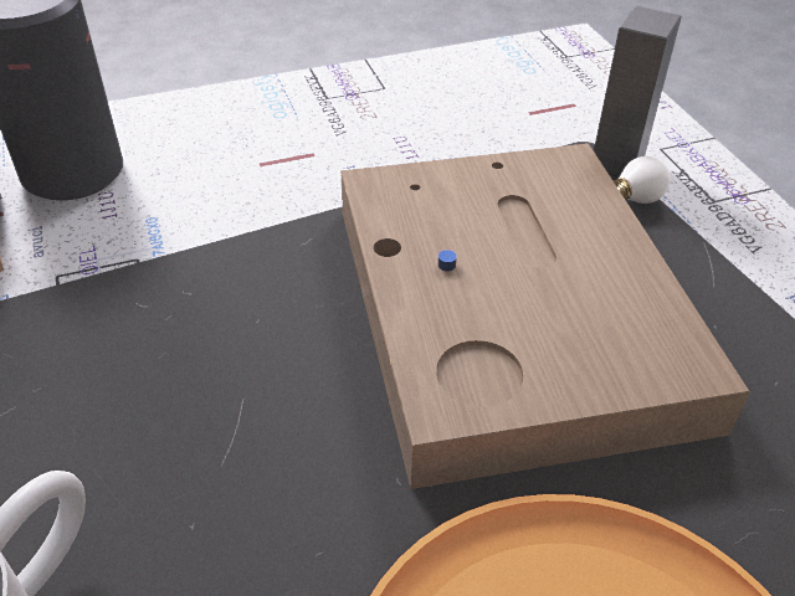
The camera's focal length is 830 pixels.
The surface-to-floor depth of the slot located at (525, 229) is 0.3 cm.
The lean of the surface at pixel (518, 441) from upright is 0 deg.
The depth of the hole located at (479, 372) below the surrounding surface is 0.3 cm.
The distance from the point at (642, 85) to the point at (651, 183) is 5.9 cm.
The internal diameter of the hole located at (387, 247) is 1.5 cm.
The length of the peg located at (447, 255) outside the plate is 0.7 cm.
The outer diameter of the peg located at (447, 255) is 1.0 cm.
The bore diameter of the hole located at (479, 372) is 4.0 cm.
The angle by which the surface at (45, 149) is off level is 90 deg.
